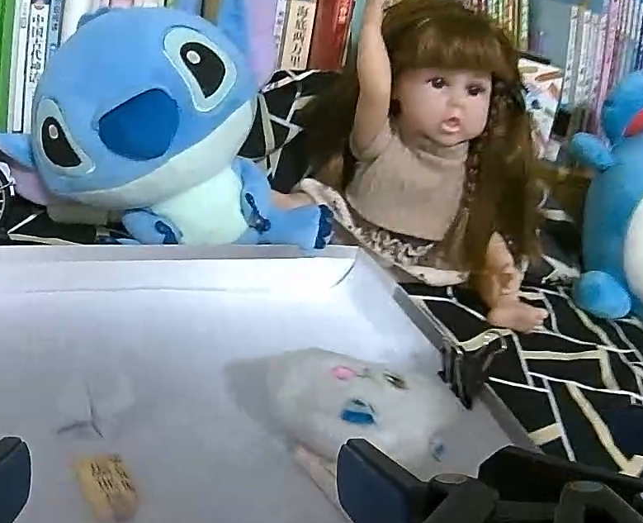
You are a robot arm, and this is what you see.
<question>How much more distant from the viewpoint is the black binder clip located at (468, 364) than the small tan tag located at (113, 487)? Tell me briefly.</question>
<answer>Close to 10.5 cm.</answer>
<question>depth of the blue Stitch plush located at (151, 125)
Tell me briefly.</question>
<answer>Somewhere near 32.9 cm.</answer>
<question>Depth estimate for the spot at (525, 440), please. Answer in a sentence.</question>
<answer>The camera is 29.0 cm from the spot at (525, 440).</answer>
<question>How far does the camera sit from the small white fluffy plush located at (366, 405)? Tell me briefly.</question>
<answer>25.2 cm, roughly.</answer>
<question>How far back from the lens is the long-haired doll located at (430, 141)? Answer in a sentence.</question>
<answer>I'd say 43.7 cm.</answer>
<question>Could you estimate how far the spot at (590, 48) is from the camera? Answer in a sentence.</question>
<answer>I'd say 57.8 cm.</answer>
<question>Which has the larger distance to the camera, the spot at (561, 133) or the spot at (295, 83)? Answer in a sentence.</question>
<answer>It's the spot at (561, 133).</answer>
